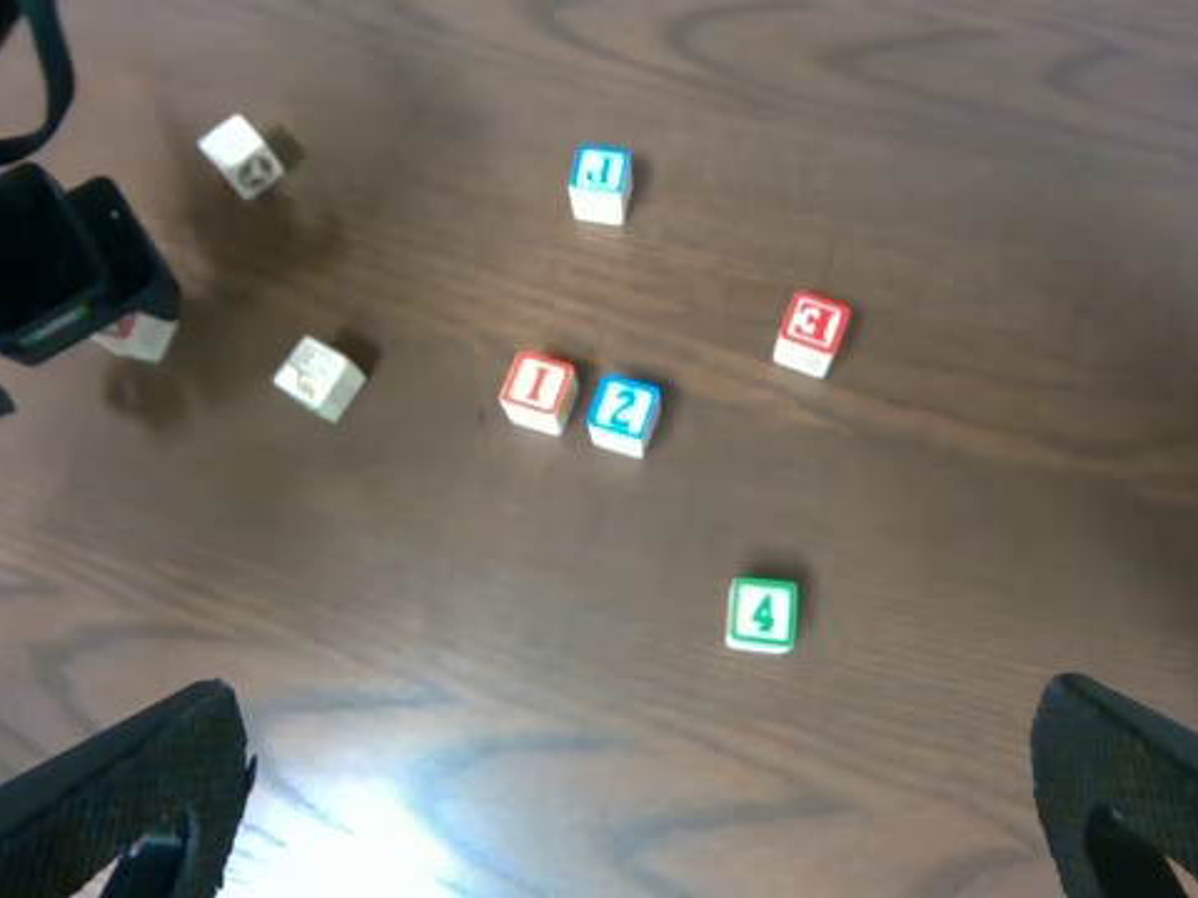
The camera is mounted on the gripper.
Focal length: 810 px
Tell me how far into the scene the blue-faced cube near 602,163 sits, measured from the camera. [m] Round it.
~0.46 m
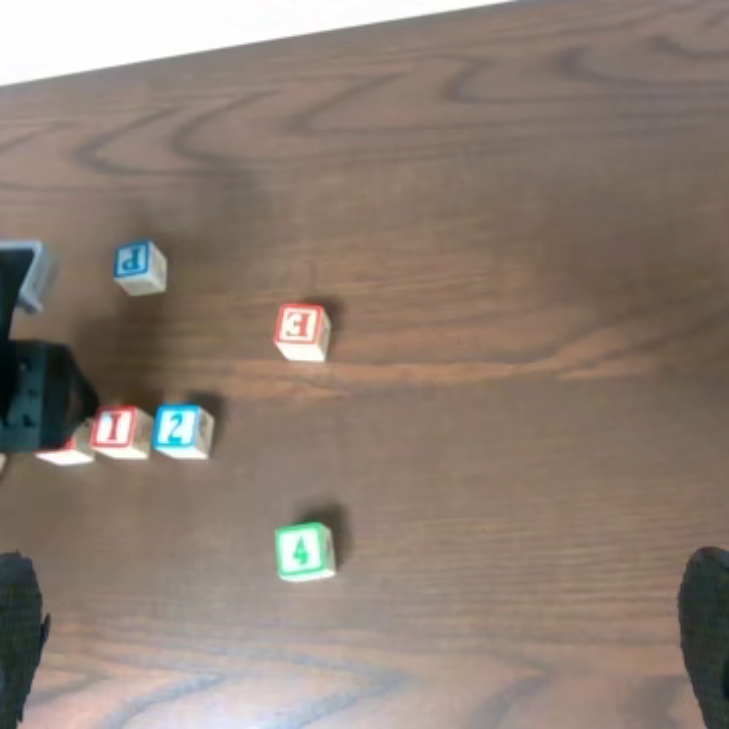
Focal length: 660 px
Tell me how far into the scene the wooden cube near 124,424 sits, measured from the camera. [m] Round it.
~0.45 m
